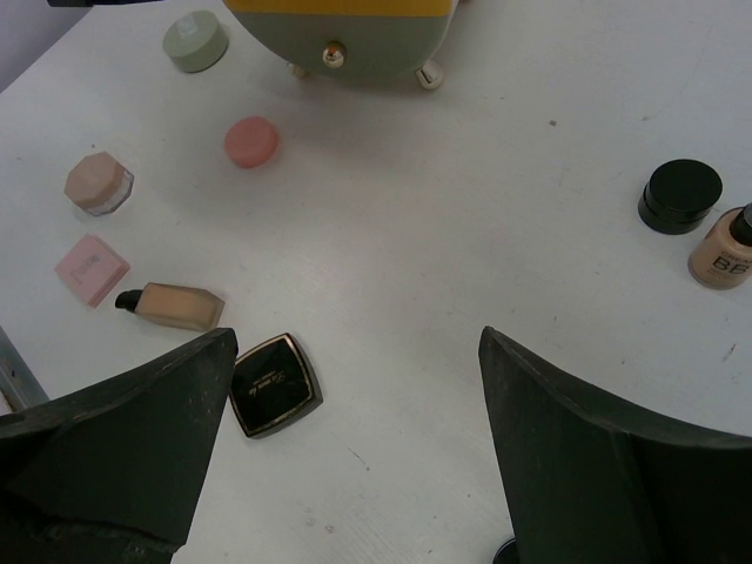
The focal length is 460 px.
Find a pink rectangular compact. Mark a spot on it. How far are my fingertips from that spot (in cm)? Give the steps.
Where the fingertips would meet: at (356, 340), depth ≈ 14.9 cm
Pink rectangular compact: at (92, 268), depth ≈ 46.7 cm
Ahead = object depth − fingertip depth = 46.7 − 14.9 = 31.8 cm
Right of the fingertips ≈ -28.5 cm
Down from the fingertips ≈ -3.7 cm
Distance = √(ahead² + right² + down²) = √(31.8² + (-28.5)² + (-3.7)²) = 42.9 cm
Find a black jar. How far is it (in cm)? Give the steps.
Pixel: (680, 195)
Edge pixels: (652, 175), (704, 216)
Size in the image = √((704 − 652)² + (216 − 175)²) = 66 px
Real size ≈ 4.4 cm
Distance from the camera = focal length × real size / size in the image = 460 × 4.4 / 66 = 30.7 cm
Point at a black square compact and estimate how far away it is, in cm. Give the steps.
Pixel: (273, 384)
Edge pixels: (231, 406), (311, 366)
Size in the image = √((311 − 231)² + (406 − 366)²) = 89 px
Real size ≈ 7.0 cm
Distance from the camera = focal length × real size / size in the image = 460 × 7.0 / 89 = 36.2 cm
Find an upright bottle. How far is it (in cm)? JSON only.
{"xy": [719, 249], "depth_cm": 28.6}
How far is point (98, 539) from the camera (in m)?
0.08
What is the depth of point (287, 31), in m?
0.42
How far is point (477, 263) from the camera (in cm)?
37.2
